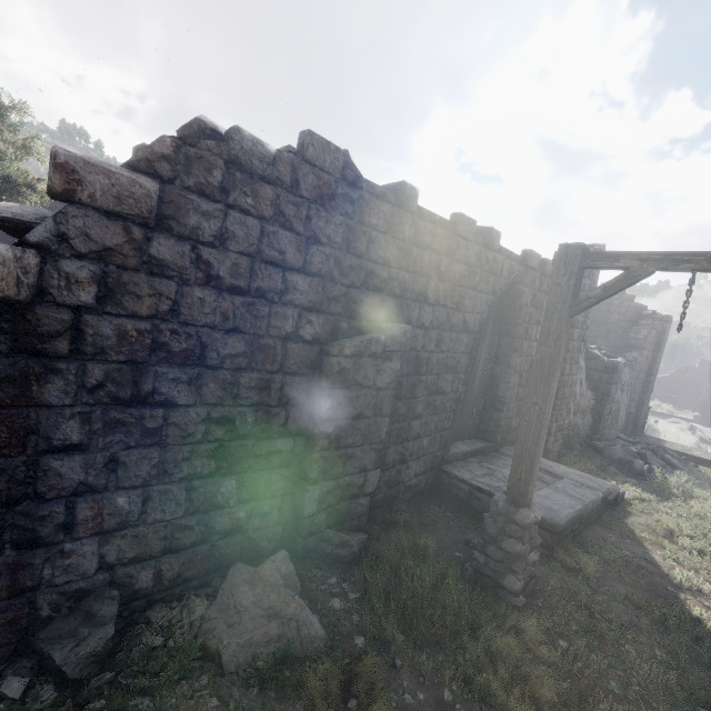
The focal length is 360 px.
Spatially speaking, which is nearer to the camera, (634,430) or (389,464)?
(389,464)

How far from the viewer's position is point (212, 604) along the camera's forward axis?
3.96 meters

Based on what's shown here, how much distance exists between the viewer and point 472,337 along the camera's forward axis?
7.27 meters

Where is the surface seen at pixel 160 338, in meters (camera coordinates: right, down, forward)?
(-1.86, -0.16, 3.39)

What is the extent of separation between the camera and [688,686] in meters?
3.85

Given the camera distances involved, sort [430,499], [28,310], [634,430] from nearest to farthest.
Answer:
[28,310]
[430,499]
[634,430]

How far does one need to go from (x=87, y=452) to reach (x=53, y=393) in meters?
0.61

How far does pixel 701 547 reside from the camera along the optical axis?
7.34 metres

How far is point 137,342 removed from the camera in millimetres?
3270

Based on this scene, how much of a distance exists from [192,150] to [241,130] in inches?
21.3

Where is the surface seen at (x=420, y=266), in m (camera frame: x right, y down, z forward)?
(1.03, -1.42, 5.65)

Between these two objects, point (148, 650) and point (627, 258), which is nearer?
point (148, 650)

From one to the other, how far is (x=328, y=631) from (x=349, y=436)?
2198mm

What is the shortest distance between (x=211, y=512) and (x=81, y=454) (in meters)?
1.53

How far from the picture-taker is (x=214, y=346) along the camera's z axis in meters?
3.75

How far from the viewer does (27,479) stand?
115 inches

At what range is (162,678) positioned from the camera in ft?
10.4

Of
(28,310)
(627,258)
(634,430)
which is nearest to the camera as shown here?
(28,310)

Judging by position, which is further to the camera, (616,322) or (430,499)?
(616,322)

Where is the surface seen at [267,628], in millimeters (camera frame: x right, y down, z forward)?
(-888, 2742, 3574)

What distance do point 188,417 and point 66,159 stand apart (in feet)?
7.89

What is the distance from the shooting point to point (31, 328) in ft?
9.09

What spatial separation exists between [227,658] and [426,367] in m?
4.73
